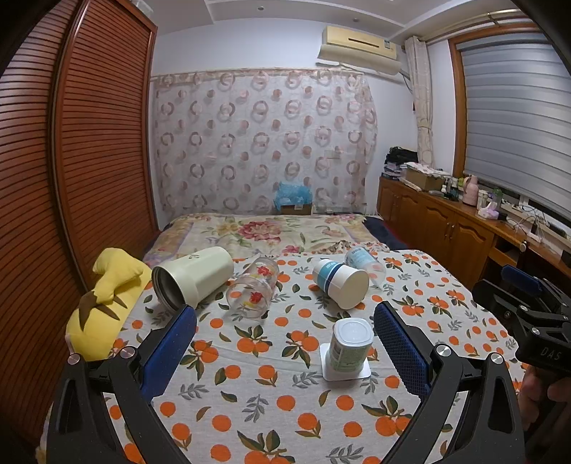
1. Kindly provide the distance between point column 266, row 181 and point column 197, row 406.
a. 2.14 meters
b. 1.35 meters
a.
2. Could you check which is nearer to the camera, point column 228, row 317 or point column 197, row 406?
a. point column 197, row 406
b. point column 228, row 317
a.
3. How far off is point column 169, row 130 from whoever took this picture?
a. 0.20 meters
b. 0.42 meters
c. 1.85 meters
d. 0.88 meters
c.
